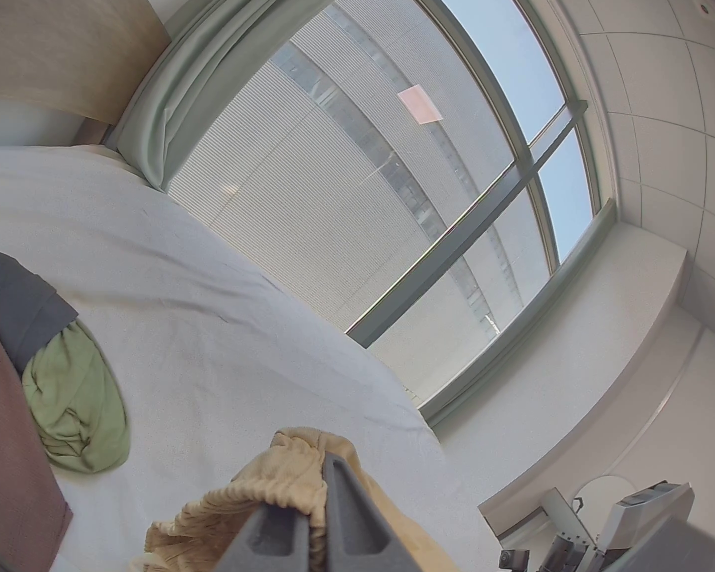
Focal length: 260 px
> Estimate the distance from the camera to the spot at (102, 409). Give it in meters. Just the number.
0.14
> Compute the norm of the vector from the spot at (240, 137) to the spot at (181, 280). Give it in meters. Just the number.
0.81
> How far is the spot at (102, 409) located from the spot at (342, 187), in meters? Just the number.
1.27
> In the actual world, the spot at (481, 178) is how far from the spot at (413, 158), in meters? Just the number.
0.53
